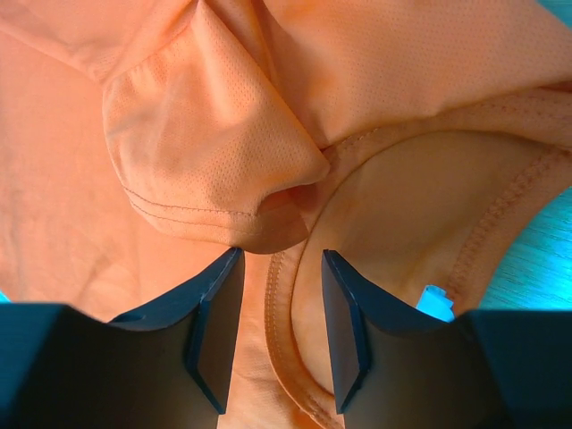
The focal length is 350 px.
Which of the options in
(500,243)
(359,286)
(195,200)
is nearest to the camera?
(359,286)

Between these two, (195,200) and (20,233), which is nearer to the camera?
(195,200)

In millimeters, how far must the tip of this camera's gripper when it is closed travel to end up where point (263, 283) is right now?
38

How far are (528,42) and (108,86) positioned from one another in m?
0.19

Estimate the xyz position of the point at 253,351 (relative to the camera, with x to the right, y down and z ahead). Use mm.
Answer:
(-19, 75, 191)

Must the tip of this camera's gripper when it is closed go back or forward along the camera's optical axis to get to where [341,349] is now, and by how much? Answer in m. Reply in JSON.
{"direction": "back", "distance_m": 0.057}

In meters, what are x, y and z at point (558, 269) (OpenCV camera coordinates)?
(0.091, 0.019, 0.116)

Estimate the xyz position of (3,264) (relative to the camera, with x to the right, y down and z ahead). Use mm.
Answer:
(-336, 59, 409)

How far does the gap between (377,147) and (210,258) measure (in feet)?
0.40

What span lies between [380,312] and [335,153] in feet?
0.26

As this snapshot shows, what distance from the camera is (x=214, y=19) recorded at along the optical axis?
12.9cm

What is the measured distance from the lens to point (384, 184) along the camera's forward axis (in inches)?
5.44

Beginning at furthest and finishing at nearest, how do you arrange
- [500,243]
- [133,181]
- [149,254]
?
[149,254], [133,181], [500,243]

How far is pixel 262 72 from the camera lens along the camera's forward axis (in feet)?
0.43

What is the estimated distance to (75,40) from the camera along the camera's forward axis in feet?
0.72

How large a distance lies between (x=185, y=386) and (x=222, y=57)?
11.1cm

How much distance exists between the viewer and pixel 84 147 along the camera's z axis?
0.25 meters

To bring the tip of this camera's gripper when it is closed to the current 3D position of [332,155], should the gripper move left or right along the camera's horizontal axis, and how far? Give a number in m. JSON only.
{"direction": "right", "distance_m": 0.021}

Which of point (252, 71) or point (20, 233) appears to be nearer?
point (252, 71)

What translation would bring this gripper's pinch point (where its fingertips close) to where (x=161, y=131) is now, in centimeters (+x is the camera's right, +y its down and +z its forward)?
(-5.5, -5.6, 1.1)

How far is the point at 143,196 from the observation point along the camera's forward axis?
0.544 ft

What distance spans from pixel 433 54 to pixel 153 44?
12.9 cm

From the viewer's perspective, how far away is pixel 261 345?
188mm

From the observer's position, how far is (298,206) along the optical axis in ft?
0.53

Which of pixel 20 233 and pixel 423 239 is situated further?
pixel 20 233

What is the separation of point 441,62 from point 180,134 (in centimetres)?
10.5

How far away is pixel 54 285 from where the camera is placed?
34.4 cm
